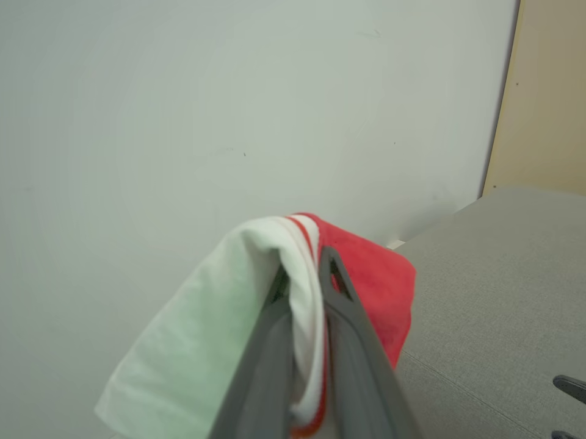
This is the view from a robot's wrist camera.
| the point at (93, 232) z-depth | 51.8cm. |
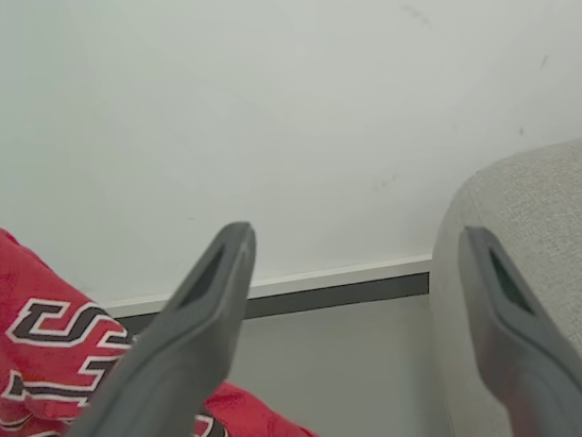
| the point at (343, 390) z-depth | 70.1cm. |
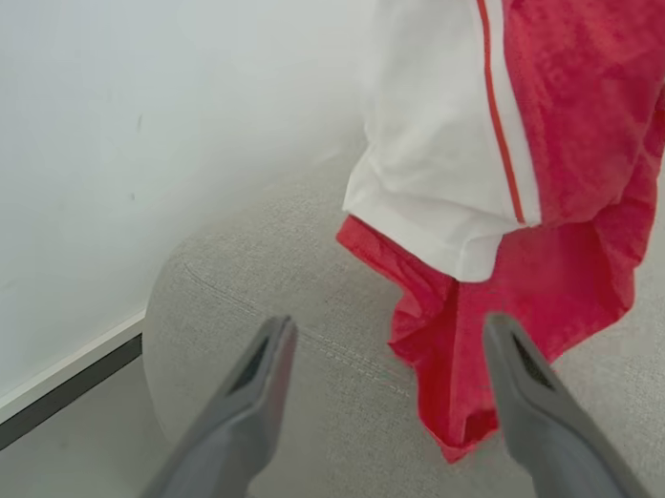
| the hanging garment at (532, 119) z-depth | 20.2cm. |
